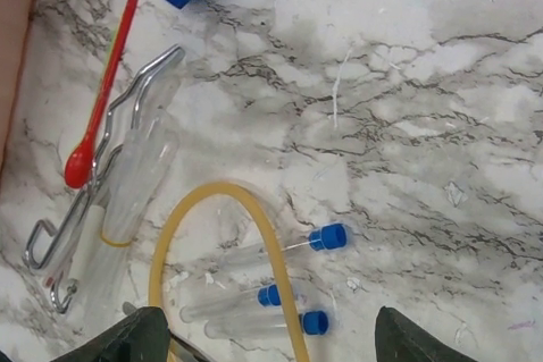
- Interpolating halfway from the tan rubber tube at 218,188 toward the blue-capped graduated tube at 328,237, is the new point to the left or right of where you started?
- right
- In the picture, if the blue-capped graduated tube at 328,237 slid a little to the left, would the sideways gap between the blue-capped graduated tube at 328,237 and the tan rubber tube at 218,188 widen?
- no
